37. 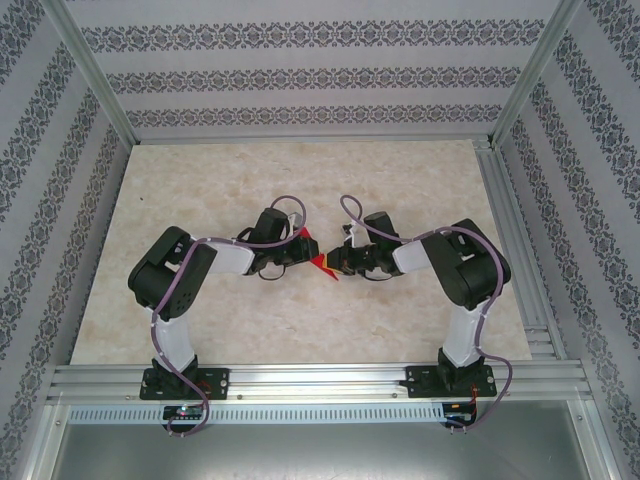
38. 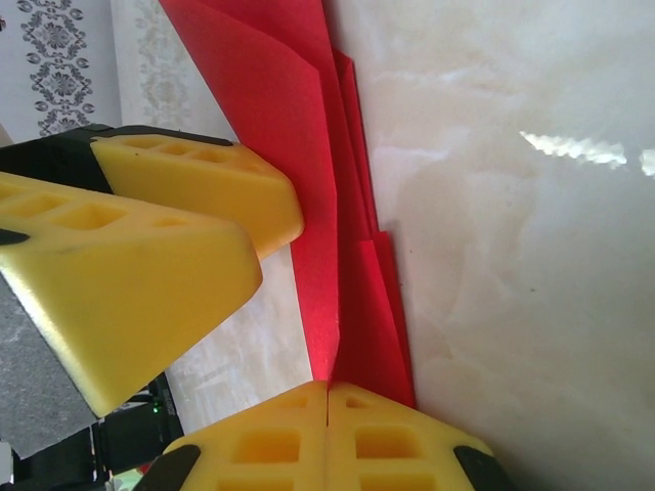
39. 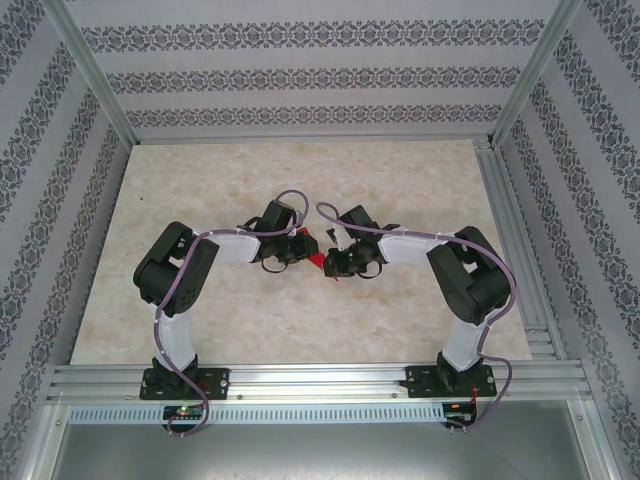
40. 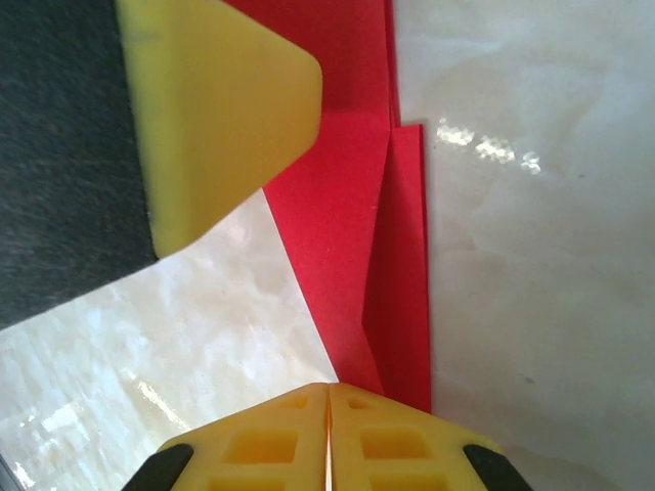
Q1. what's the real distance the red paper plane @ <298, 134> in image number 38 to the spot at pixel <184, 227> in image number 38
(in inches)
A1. 1.5

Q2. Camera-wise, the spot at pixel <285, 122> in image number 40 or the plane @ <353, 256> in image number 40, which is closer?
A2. spot at pixel <285, 122> in image number 40

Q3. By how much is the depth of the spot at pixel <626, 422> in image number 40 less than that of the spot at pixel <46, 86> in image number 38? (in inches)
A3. 16.4

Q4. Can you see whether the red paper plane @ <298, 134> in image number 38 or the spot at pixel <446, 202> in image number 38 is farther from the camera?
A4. red paper plane @ <298, 134> in image number 38

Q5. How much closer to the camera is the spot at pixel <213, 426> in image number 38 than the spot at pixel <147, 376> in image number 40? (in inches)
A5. 3.1

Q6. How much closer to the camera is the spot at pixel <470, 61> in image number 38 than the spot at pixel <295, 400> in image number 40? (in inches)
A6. 0.8

